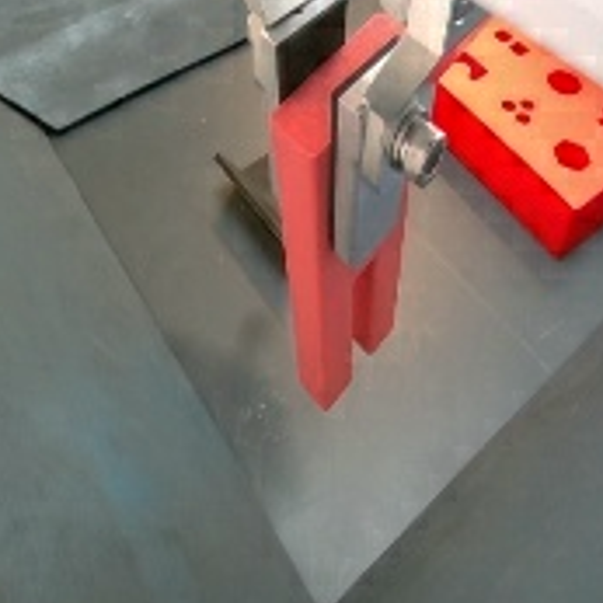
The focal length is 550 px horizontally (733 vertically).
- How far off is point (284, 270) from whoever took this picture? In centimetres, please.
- 52.0 centimetres
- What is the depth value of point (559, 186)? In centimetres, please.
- 50.0 centimetres
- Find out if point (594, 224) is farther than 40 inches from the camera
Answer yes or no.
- no
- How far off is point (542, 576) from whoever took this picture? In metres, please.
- 0.280 metres
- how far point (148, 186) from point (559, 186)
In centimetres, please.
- 41.1 centimetres
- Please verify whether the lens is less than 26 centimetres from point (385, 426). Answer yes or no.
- no
